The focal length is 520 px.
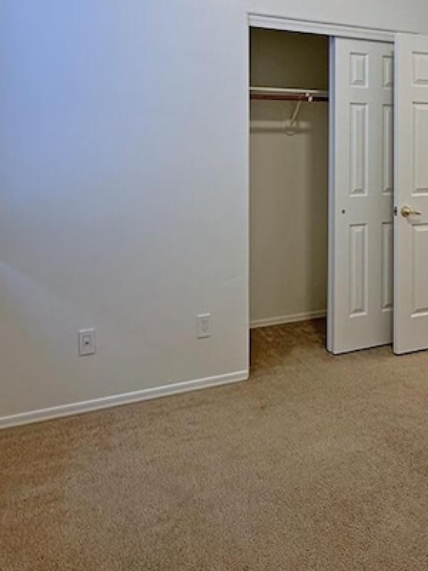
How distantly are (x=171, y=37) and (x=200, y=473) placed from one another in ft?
6.60

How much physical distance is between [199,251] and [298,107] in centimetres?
152

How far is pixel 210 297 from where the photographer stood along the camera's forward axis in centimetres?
296

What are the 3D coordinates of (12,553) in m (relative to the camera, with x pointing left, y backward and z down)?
(0.62, -1.99, 0.80)

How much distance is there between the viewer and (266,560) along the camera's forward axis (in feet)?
6.13

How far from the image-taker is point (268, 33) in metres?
3.45

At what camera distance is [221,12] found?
2560 mm

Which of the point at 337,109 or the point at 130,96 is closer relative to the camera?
the point at 130,96

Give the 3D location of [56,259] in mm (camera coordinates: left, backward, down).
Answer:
(745, -2639, -161)

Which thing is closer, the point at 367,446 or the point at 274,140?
the point at 367,446

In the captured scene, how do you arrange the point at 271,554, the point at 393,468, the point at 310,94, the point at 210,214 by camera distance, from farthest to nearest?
the point at 310,94, the point at 210,214, the point at 393,468, the point at 271,554

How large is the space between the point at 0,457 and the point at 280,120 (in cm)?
258

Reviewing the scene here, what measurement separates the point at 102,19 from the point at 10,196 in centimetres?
96

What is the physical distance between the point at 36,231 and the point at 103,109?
667 mm

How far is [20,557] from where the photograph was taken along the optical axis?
1.97 meters

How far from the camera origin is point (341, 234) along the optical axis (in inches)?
127

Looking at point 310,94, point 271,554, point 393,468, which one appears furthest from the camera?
point 310,94

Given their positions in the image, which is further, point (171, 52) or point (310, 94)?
point (310, 94)

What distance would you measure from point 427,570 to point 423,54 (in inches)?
105

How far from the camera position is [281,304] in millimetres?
4031

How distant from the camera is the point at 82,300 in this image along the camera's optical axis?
273 centimetres

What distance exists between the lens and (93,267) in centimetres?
270

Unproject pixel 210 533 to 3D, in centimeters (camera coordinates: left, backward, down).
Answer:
(-1, -200, 79)
